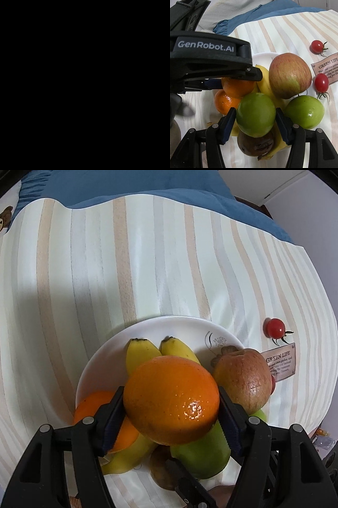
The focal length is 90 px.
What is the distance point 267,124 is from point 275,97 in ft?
0.144

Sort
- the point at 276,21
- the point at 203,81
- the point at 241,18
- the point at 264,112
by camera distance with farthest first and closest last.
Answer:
the point at 241,18 → the point at 276,21 → the point at 203,81 → the point at 264,112

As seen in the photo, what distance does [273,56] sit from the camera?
15.2 centimetres

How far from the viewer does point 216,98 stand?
137mm

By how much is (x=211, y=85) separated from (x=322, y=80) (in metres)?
0.162

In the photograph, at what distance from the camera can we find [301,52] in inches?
5.31

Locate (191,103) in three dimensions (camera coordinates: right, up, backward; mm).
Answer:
(-211, -65, -228)

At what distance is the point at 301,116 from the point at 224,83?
0.104 meters

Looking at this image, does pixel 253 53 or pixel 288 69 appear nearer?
pixel 288 69

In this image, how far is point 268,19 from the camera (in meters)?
0.186

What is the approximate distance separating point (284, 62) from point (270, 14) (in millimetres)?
225

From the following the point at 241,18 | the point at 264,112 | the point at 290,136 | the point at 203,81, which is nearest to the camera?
the point at 290,136

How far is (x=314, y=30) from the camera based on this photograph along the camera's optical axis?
12.9 cm

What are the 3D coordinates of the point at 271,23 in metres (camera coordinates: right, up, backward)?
(0.045, 0.162, -0.183)

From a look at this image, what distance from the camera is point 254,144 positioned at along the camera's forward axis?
3.58 inches

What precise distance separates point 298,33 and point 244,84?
16.3 centimetres

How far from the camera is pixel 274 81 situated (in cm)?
10.0

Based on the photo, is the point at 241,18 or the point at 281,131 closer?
the point at 281,131

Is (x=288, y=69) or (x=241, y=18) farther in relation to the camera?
(x=241, y=18)

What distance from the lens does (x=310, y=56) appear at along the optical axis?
4.84 inches

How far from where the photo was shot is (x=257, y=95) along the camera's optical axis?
0.099 meters

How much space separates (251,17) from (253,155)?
3.801ft

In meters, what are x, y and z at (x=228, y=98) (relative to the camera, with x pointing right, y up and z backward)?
(-0.041, -0.024, -0.132)
